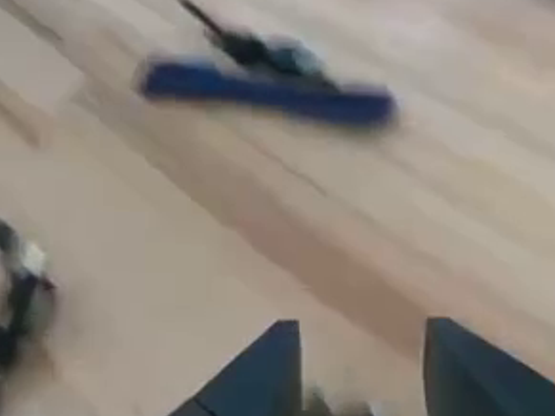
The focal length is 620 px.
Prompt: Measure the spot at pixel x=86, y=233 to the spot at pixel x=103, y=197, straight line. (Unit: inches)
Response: approx. 1.0 in

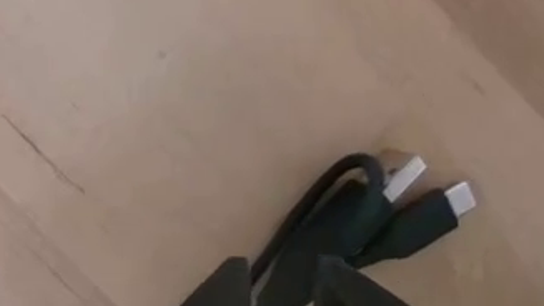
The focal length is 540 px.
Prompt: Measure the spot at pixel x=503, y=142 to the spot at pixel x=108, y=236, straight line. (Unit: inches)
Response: approx. 4.1 in

